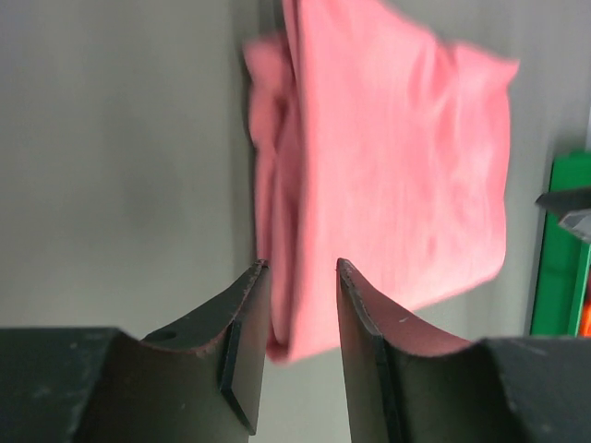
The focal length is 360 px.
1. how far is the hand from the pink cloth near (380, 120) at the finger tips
About 13.6 centimetres.
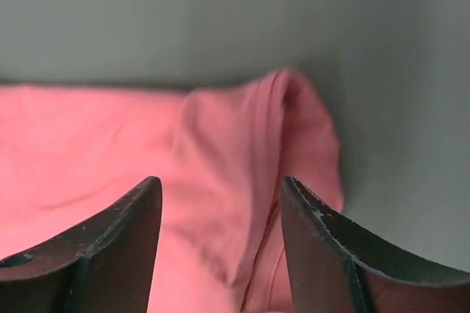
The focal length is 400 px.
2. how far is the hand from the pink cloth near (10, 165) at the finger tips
About 17.8 centimetres.
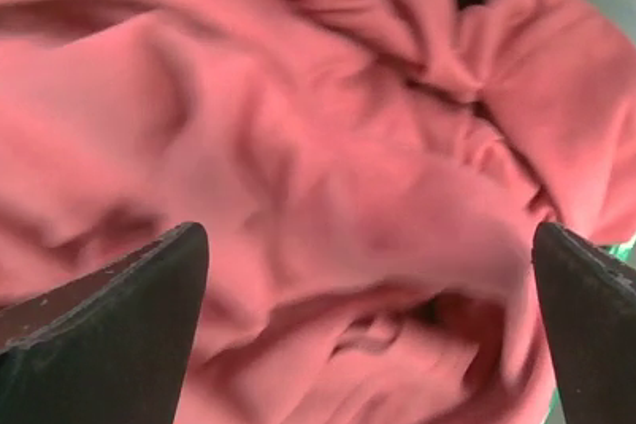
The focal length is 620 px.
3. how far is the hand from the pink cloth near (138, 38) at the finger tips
About 9.4 centimetres.
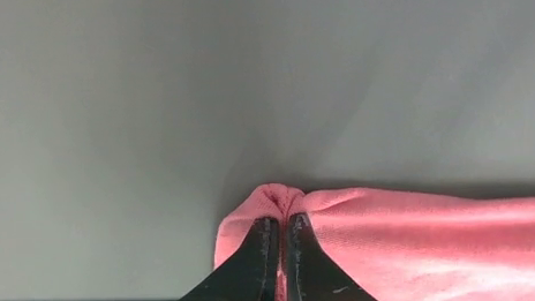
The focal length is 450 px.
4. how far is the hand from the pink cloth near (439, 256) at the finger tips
About 5.4 centimetres.
